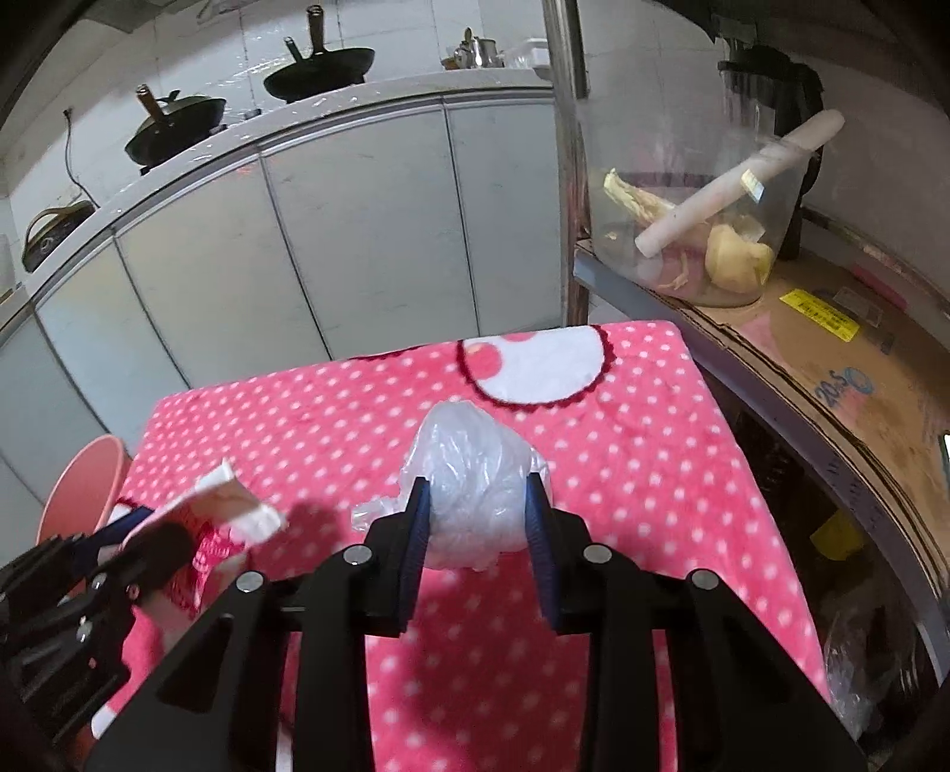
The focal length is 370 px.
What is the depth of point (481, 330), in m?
0.998
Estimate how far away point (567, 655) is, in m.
0.130
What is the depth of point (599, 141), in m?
0.287
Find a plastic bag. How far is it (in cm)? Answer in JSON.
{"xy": [476, 462], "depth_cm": 11.5}
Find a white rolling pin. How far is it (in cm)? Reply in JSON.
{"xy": [661, 237], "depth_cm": 29.3}
